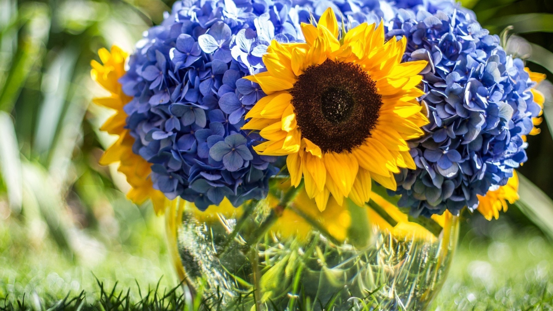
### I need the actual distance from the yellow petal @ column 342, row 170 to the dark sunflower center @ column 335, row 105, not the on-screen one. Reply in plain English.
The real-world distance between the yellow petal @ column 342, row 170 and the dark sunflower center @ column 335, row 105 is approximately 0.045m.

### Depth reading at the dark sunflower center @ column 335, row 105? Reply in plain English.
Measured from the camera, the dark sunflower center @ column 335, row 105 is 0.440m away.

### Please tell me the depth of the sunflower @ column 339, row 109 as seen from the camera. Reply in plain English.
By my estimate, the sunflower @ column 339, row 109 is 0.442m from the camera.

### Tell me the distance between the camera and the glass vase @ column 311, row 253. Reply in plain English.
The estimated depth of the glass vase @ column 311, row 253 from the camera is 0.468m.

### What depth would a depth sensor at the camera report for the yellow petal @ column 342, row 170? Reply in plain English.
Seen from the camera, the yellow petal @ column 342, row 170 lies at a depth of 0.443m.

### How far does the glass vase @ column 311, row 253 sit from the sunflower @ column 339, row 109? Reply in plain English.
The sunflower @ column 339, row 109 and the glass vase @ column 311, row 253 are 0.110m apart.

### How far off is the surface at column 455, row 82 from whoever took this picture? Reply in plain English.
From the viewpoint of this photo, the surface at column 455, row 82 is 0.449m away.

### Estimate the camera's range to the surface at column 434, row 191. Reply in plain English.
Seen from the camera, the surface at column 434, row 191 lies at a depth of 0.459m.

